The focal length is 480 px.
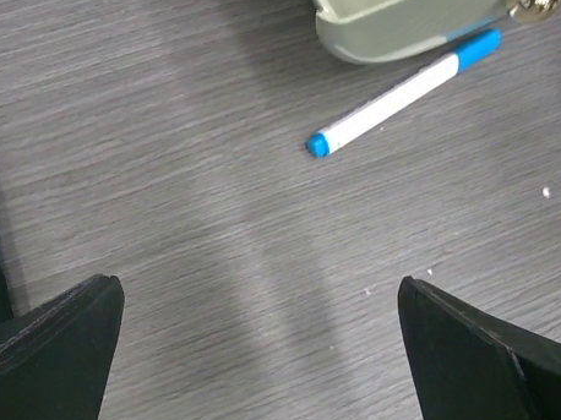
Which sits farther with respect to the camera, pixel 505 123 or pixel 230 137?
pixel 505 123

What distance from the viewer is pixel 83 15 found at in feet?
0.806

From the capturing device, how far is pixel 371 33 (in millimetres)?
177

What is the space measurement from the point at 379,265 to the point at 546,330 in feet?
0.310

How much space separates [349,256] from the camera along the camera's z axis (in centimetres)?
24.0

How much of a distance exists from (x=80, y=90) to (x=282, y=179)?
109mm

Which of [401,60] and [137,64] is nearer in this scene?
[137,64]

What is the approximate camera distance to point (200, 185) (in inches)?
9.32

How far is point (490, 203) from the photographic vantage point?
255mm

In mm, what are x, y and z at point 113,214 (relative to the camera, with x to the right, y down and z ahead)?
(-80, 2, 228)

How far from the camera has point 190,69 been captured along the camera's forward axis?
248mm

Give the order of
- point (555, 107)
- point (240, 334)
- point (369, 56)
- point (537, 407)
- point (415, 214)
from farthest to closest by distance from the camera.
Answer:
point (555, 107) > point (415, 214) > point (240, 334) > point (369, 56) > point (537, 407)

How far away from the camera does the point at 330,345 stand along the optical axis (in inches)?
9.05

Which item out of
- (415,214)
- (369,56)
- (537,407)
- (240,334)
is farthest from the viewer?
(415,214)

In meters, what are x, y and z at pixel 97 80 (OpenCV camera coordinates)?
(-0.091, -0.065, 0.240)

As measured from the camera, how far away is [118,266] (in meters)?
0.224

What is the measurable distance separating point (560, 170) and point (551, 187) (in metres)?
0.012

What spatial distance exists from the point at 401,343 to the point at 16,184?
0.201m

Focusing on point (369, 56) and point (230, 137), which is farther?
point (230, 137)

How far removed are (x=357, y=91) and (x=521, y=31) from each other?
106mm

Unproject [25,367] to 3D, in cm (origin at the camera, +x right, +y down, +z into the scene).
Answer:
(-4.8, 3.0, 8.8)

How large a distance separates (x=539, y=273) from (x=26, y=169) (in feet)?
0.864

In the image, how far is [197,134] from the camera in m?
0.241
